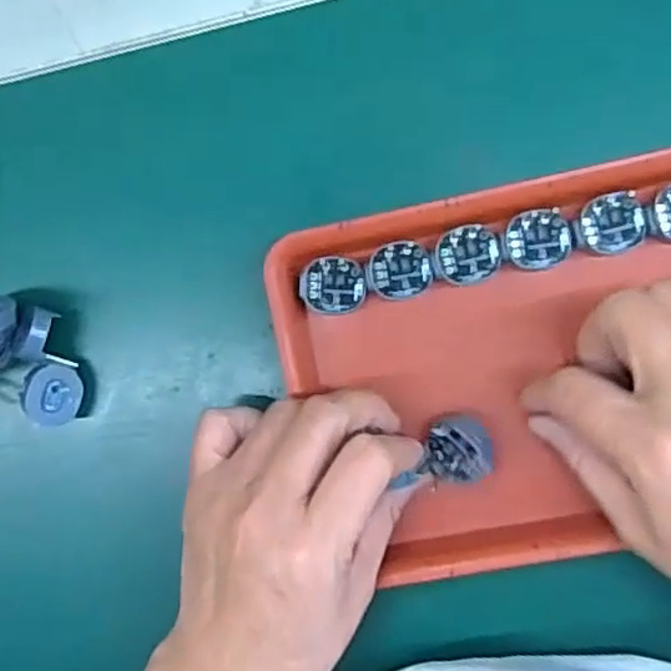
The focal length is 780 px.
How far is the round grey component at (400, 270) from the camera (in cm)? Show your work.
Edges: (366, 270), (433, 270)
Physical size ≈ 2.9 cm
Size in the image = 433 - 366 = 67 px
Depth = focal length * physical size / size in the image = 780 * 2.9 / 67 = 33.8 cm
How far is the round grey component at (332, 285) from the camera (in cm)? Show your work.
Edges: (298, 286), (367, 286)
Physical size ≈ 3.1 cm
Size in the image = 367 - 298 = 69 px
Depth = focal length * physical size / size in the image = 780 * 3.1 / 69 = 35.0 cm
